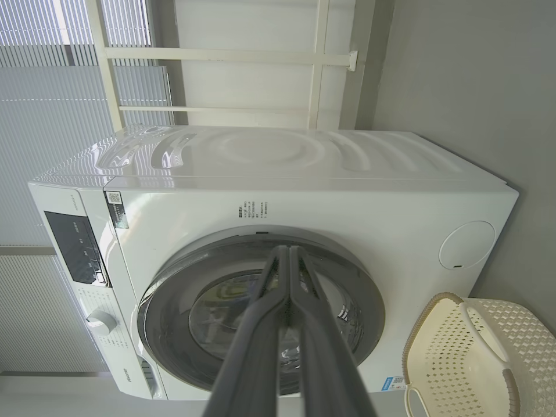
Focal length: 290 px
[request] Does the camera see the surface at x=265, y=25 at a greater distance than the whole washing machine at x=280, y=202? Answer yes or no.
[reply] yes
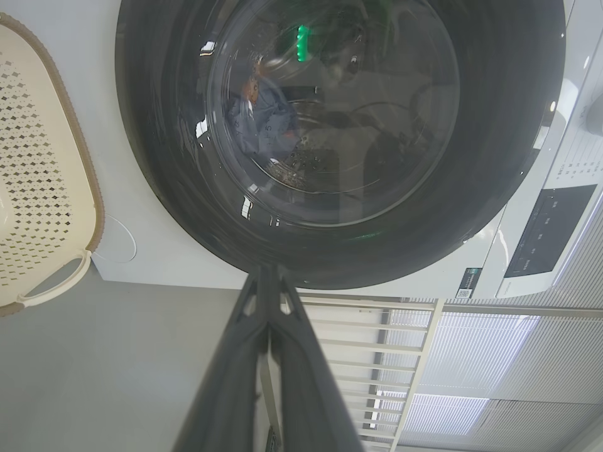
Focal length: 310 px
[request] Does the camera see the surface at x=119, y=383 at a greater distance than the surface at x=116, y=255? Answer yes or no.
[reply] yes
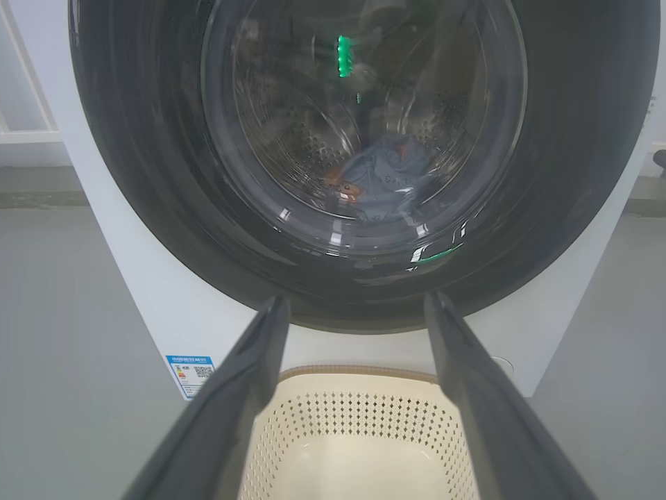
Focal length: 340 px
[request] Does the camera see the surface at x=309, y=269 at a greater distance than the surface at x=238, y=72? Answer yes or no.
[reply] yes
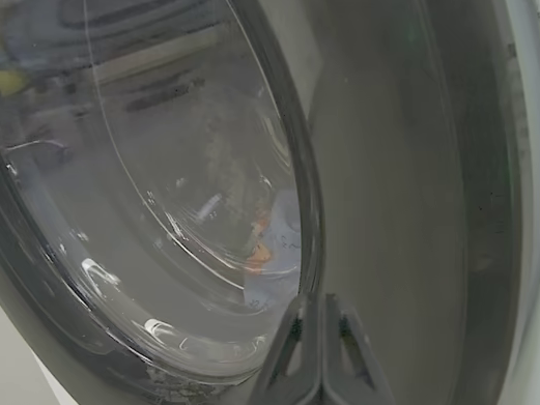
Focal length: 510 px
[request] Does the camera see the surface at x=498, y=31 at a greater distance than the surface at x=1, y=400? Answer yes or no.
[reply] no
